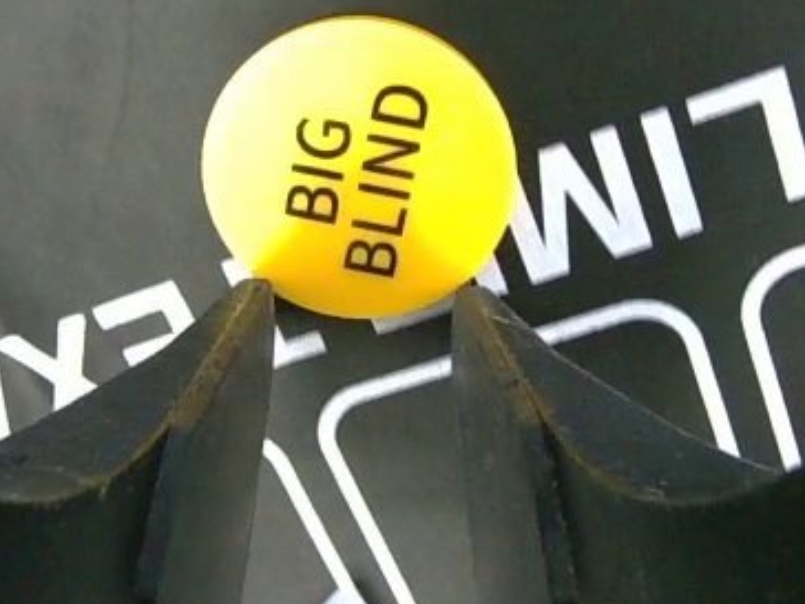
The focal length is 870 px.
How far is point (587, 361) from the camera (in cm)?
15.2
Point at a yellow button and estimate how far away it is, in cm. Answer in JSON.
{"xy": [359, 167], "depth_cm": 13.5}
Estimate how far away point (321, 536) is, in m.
0.170
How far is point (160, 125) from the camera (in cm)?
14.3
